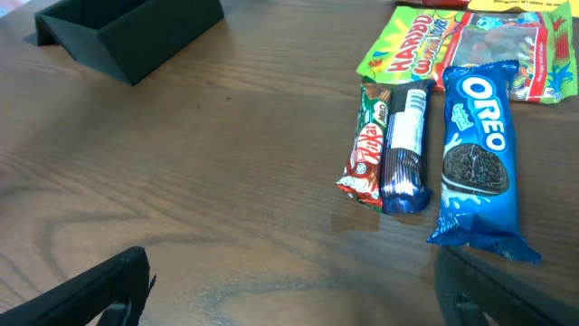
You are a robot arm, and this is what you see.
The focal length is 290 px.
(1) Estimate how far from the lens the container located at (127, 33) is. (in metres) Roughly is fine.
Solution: 0.37
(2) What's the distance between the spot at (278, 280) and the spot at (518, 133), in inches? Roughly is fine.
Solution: 9
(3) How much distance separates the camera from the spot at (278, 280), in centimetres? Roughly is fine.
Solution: 21
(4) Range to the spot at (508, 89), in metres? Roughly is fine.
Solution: 0.25
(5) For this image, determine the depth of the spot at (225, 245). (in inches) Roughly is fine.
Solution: 9
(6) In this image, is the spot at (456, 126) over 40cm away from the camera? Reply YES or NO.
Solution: NO
